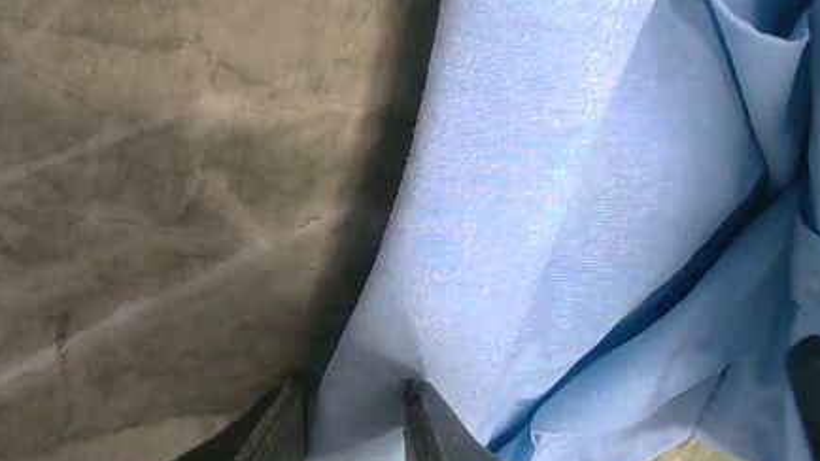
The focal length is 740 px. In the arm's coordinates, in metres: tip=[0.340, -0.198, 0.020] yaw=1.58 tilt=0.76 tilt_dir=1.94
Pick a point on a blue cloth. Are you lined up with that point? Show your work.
Blue cloth: at (701, 148)
Going straight down, the gripper lands at: (353, 393)
Error right in the image ~ 0.093 m
Error up in the image ~ 0.031 m
Image right, in the arm's axes = (cos(yaw), sin(yaw)) = (cos(1.58), sin(1.58)) = (-0.009, 1.000)
Image up, in the arm's axes = (-sin(yaw), cos(yaw)) = (-1.000, -0.009)
Move = error right * image right + error up * image up = 0.093 * (-0.009, 1.000) + 0.031 * (-1.000, -0.009) = (-0.032, 0.093) m
Goal = tip + move = (0.340, -0.198) + (-0.032, 0.093) = (0.308, -0.105) m
Length of the move = sqrt((-0.032)**2 + 0.093**2) = 0.098 m
Lined up (within 0.02 m)? 0.098 >= 0.02, so no
